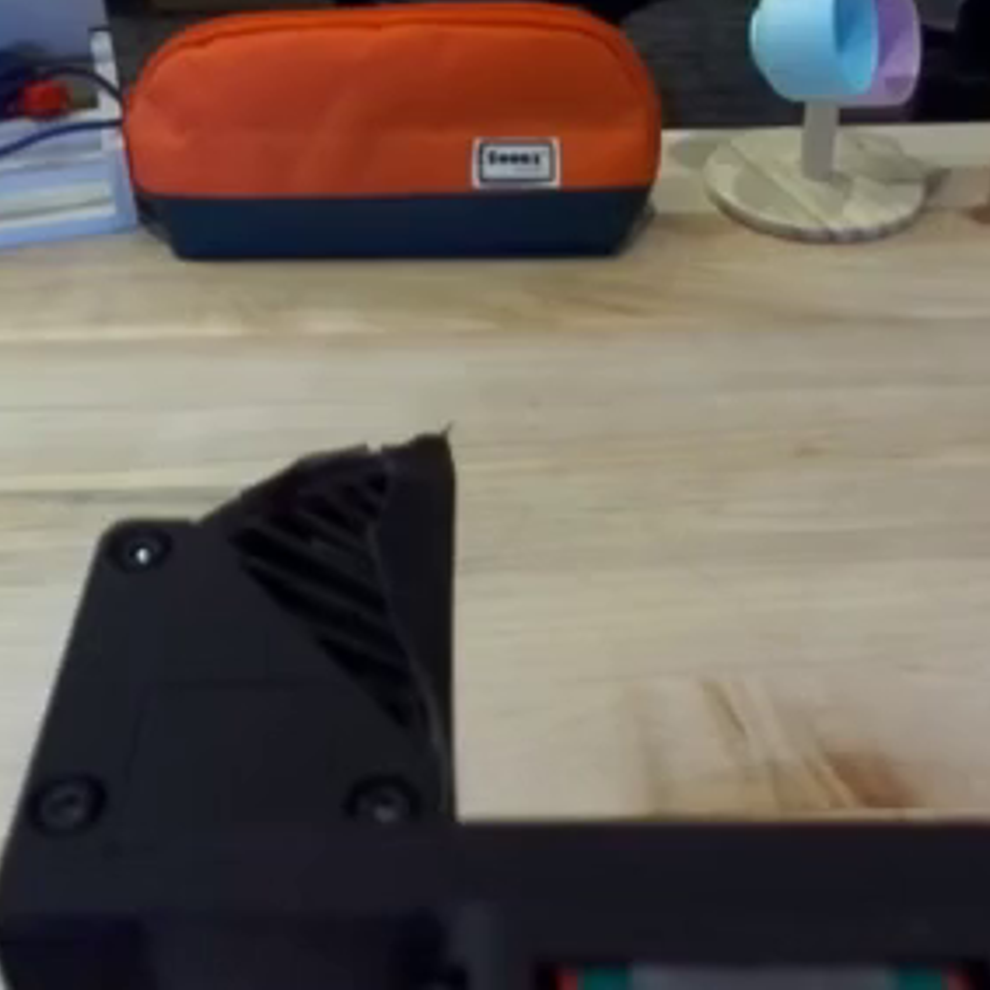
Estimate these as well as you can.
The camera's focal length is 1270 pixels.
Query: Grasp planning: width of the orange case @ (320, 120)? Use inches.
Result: approximately 4.1 inches
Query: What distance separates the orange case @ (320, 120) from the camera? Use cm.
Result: approximately 53.7 centimeters
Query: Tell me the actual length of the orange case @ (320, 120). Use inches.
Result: approximately 9.1 inches
